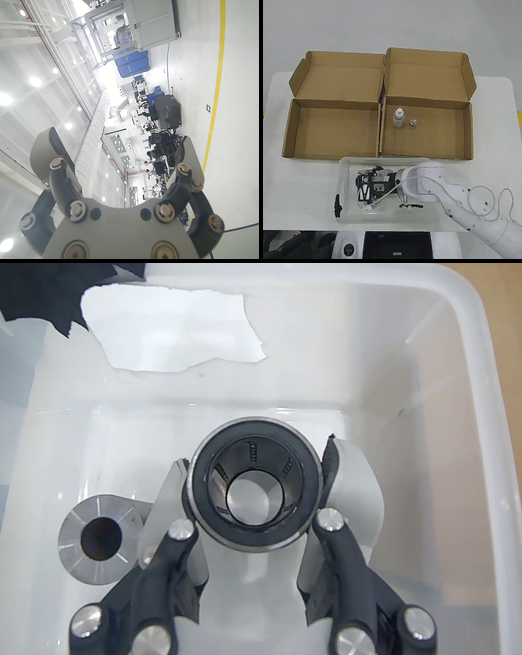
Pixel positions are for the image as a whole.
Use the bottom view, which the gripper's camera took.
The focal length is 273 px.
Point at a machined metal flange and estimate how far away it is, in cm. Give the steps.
Position in the image: (76, 526)
Edges: (88, 584), (111, 494)
Apparent span = √((111 - 88)² + (584 - 494)²) = 93 px
Real span ≈ 3.8 cm
Depth = focal length · real span / apparent span = 273 · 3.8 / 93 = 11.2 cm
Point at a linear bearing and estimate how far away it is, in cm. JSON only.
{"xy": [203, 480], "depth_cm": 10.6}
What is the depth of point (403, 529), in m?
0.12
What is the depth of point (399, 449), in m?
0.13
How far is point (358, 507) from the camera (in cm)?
9.8
